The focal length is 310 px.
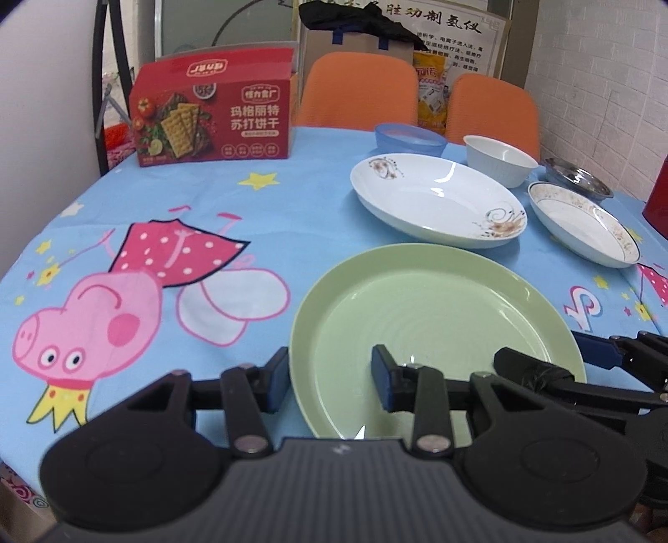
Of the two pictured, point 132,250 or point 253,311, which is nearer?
point 253,311

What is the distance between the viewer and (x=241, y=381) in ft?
0.292

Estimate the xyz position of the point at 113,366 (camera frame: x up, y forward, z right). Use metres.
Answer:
(-0.052, 0.139, -0.135)

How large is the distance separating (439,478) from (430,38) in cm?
146.7

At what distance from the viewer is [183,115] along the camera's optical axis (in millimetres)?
316

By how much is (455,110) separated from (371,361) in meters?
0.933

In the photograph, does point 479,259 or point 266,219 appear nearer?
point 479,259

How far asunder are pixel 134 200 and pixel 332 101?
71.5cm

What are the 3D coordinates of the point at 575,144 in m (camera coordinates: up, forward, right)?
(0.467, 0.792, 0.813)

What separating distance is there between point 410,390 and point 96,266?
0.254 metres

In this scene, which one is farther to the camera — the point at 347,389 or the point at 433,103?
the point at 433,103

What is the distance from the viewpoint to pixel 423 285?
19.4cm

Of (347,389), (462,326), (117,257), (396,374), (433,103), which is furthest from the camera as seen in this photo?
(433,103)

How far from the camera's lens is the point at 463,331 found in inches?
6.85

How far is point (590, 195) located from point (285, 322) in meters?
0.452

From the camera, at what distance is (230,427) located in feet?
0.212

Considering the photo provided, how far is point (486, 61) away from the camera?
104.1cm

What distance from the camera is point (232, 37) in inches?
40.73

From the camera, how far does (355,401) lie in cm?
13.8

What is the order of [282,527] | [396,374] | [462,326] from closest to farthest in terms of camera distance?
[282,527]
[396,374]
[462,326]

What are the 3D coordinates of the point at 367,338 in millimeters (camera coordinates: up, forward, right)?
(-33, 164, 12)

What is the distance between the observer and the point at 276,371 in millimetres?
115

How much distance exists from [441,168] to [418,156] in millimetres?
31
